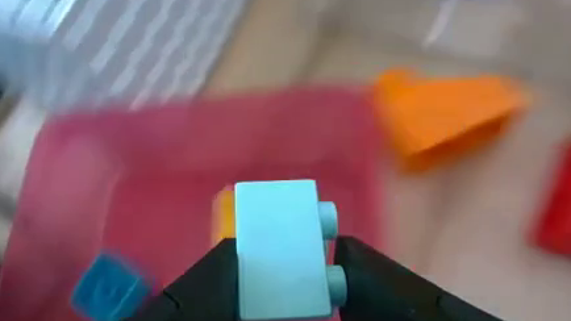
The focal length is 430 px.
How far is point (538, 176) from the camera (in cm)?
22.9
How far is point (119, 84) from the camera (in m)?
0.23
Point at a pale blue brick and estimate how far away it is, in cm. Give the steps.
Location: (282, 254)
Edge pixels: (238, 260), (326, 256)
Size in pixels = sqrt((326 - 238)**2 + (260 - 256)**2) = 88 px
Real size ~ 1.9 cm
Distance = focal length * real size / size in pixels = 430 * 1.9 / 88 = 9.3 cm
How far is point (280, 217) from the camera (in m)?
0.10
